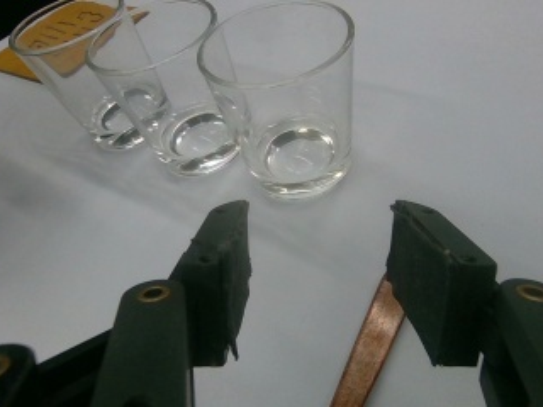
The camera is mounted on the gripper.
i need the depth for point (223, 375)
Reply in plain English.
Point (223, 375) has a depth from the camera of 6.6 inches.
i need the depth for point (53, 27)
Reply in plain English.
Point (53, 27) has a depth from the camera of 10.0 inches.
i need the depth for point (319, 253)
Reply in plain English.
Point (319, 253) has a depth from the camera of 7.6 inches.
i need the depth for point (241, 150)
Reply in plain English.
Point (241, 150) has a depth from the camera of 7.9 inches.
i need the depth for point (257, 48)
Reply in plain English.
Point (257, 48) has a depth from the camera of 7.9 inches.
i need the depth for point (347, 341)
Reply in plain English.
Point (347, 341) has a depth from the camera of 6.5 inches.
